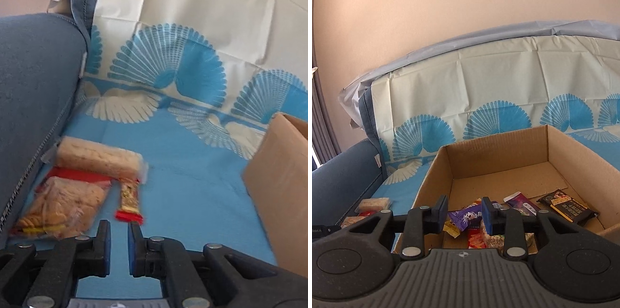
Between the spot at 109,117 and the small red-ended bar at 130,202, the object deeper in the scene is the spot at 109,117.
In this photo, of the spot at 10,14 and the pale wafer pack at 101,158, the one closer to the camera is the pale wafer pack at 101,158.
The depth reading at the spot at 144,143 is 0.43 m.
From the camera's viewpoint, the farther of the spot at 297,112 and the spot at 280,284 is the spot at 297,112.
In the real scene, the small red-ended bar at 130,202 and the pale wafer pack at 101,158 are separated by 0.07 m, point to point.
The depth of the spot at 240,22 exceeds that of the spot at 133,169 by 0.22 m.
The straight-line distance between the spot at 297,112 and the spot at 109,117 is 0.50 m.
